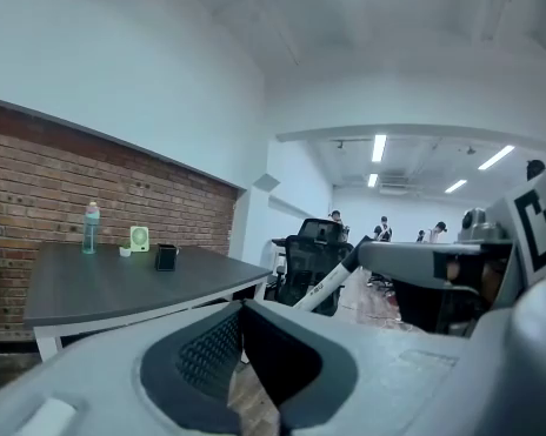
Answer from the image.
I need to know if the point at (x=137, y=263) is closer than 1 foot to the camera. no
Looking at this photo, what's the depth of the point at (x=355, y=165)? 15.9 feet
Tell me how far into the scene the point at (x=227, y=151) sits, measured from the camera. 5.4 feet
